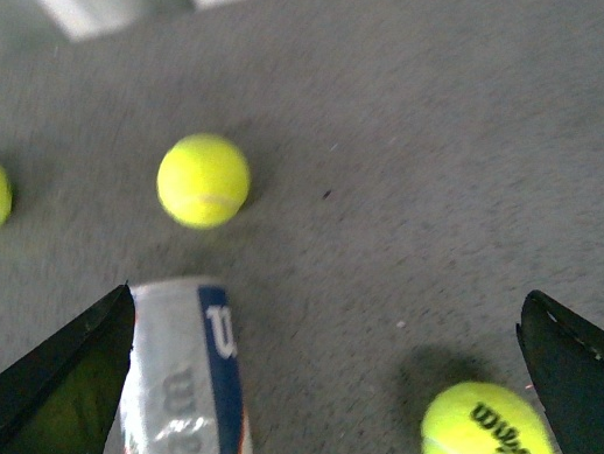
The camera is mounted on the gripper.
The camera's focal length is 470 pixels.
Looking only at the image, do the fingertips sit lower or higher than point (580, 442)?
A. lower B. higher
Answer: B
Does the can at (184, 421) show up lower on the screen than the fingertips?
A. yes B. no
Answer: A
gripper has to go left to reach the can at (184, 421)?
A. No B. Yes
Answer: B
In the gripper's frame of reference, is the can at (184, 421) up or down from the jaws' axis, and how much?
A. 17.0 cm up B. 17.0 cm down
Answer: B
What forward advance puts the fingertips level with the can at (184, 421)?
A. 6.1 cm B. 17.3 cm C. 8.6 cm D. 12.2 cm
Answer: C
